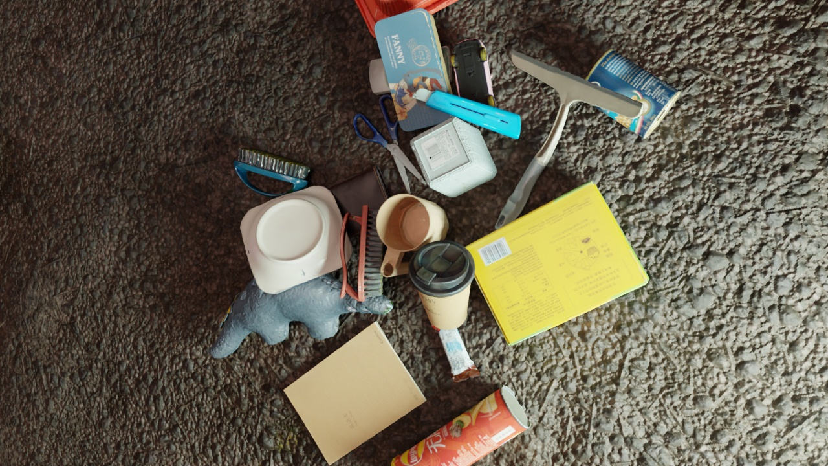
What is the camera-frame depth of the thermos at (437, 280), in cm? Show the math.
Edges: (440, 240), (440, 330)
Actual span across the line of sight ≈ 13.0 cm
Span in the image = 330 − 240 = 90 px
Focal length ≈ 590 px
Depth = focal length × actual span ÷ span in the image = 590 × 13.0 ÷ 90 = 85.2 cm
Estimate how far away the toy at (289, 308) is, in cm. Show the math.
Edges: (217, 337), (393, 304)
Actual span across the line of sight ≈ 29.4 cm
Span in the image = √((393 − 217)² + (337 − 304)²) = 179 px
Depth = focal length × actual span ÷ span in the image = 590 × 29.4 ÷ 179 = 96.9 cm
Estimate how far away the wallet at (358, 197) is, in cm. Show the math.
Edges: (336, 184), (357, 233)
Actual span across the line of sight ≈ 8.8 cm
Span in the image = √((357 − 336)² + (233 − 184)²) = 53 px
Depth = focal length × actual span ÷ span in the image = 590 × 8.8 ÷ 53 = 98.0 cm
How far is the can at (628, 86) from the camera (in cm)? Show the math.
Edges: (590, 70), (664, 117)
Actual span across the line of sight ≈ 12.0 cm
Span in the image = √((664 − 590)² + (117 − 70)²) = 88 px
Depth = focal length × actual span ÷ span in the image = 590 × 12.0 ÷ 88 = 80.5 cm
